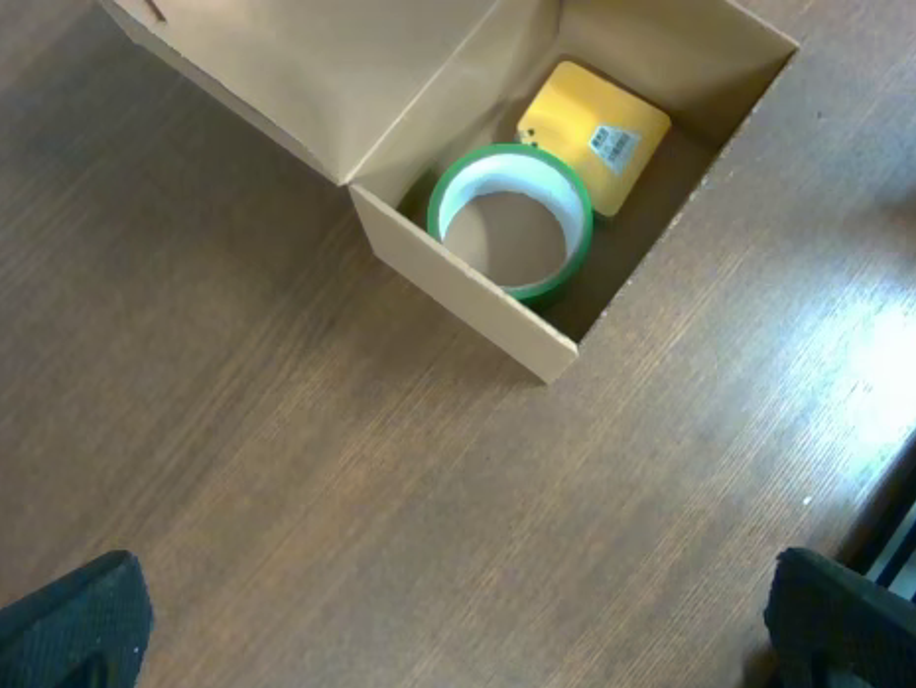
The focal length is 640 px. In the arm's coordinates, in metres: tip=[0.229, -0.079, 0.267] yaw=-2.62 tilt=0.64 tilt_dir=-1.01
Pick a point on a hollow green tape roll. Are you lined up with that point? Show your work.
Hollow green tape roll: at (507, 166)
Spot straight below the gripper: (476, 501)
Error right in the image ≈ 0.016 m
Error up in the image ≈ 0.185 m
Image right, in the arm's axes = (cos(yaw), sin(yaw)) = (cos(-2.62), sin(-2.62)) = (-0.867, -0.498)
Image up, in the arm's axes = (-sin(yaw), cos(yaw)) = (0.498, -0.867)
Move = error right × image right + error up × image up = 0.016 × (-0.867, -0.498) + 0.185 × (0.498, -0.867) = (0.078, -0.168) m
Goal = tip + move = (0.229, -0.079) + (0.078, -0.168) = (0.307, -0.247) m
Length of the move = √(0.078² + (-0.168)²) = 0.185 m
Lined up (within 0.02 m)? 0.185 ≥ 0.02, so no
